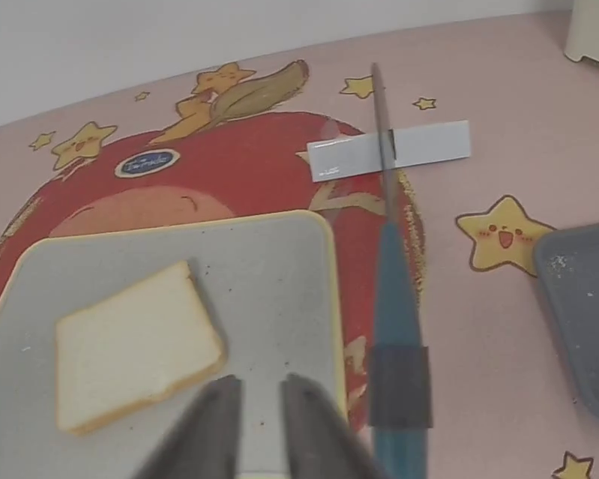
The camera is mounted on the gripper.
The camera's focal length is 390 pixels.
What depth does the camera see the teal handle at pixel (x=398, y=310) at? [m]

Approx. 0.153 m

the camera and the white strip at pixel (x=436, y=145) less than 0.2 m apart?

No

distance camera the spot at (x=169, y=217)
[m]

Approx. 0.288 m

